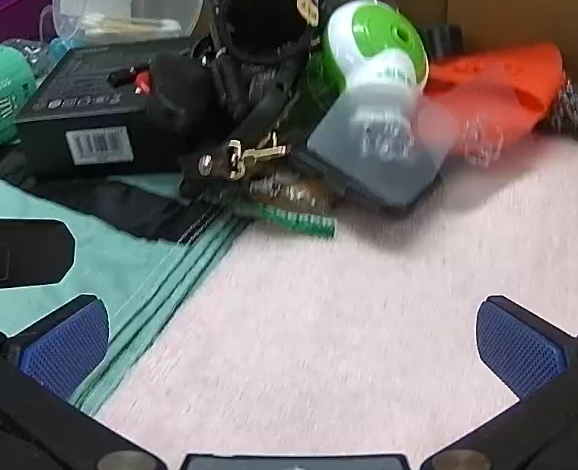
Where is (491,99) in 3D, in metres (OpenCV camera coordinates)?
(0.102, -0.066, 0.267)

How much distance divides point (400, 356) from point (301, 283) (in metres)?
0.055

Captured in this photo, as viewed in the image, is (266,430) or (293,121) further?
(293,121)

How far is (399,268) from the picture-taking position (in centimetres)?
23.8

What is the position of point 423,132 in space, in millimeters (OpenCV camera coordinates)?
(63, -47, 258)

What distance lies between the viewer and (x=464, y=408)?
185 mm

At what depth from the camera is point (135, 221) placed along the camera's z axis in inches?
11.01

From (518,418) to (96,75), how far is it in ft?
1.052

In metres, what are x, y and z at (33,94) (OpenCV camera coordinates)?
(-0.156, -0.082, 0.315)

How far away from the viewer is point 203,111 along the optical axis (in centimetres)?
27.2

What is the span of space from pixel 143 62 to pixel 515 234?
0.776 feet

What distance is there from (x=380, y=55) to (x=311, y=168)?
0.067 m

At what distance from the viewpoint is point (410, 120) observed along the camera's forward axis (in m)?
0.259

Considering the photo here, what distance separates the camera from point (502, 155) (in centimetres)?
28.9

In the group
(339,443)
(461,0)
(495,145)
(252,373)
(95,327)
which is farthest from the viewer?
(461,0)

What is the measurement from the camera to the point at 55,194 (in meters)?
0.306

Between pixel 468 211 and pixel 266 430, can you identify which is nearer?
pixel 266 430

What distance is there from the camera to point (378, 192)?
24.9 centimetres

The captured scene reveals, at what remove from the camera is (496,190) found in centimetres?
26.8

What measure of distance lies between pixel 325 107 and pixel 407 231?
77mm

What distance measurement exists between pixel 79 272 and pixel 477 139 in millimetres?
198

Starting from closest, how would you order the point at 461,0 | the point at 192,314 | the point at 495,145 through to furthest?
the point at 192,314, the point at 495,145, the point at 461,0

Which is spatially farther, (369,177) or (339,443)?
(369,177)
